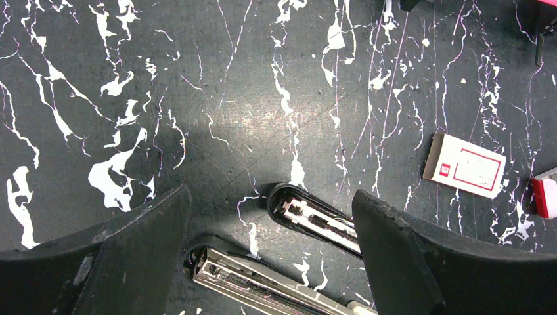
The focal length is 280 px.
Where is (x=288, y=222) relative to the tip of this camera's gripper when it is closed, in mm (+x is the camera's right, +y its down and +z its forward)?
(12, 22, 31)

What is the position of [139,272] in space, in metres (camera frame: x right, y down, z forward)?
(-0.045, 0.038, 0.096)

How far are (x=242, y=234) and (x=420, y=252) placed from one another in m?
0.145

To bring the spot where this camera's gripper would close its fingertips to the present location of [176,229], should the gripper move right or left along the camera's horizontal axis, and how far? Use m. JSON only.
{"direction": "left", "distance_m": 0.043}

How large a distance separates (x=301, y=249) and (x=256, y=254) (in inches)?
1.38

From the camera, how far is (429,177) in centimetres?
23.1

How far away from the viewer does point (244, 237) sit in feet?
0.679

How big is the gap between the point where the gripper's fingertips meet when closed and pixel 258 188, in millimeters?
58

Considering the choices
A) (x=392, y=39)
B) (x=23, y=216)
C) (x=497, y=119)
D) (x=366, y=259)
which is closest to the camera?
(x=366, y=259)

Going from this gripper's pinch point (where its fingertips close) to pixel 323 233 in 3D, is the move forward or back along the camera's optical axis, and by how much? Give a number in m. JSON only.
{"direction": "forward", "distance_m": 0.039}

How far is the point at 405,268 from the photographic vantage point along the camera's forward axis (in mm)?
88

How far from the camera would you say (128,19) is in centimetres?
18.1

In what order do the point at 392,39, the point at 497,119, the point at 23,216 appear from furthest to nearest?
the point at 497,119 → the point at 392,39 → the point at 23,216

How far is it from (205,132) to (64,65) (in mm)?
95

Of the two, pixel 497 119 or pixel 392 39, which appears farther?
pixel 497 119

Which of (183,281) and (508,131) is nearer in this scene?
(183,281)

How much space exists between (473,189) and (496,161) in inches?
1.28

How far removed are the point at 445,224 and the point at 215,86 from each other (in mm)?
224

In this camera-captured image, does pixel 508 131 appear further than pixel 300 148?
Yes

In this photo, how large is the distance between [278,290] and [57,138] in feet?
0.569

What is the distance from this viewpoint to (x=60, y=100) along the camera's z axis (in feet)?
0.575

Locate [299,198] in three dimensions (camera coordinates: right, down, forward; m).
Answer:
(0.017, 0.024, 0.182)

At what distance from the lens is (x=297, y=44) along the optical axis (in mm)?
207

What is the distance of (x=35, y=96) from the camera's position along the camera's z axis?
0.172 m

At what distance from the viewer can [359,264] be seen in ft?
0.754

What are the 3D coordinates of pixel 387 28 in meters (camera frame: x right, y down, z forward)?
(0.090, -0.104, 0.221)

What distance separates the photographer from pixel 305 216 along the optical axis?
18.2 cm
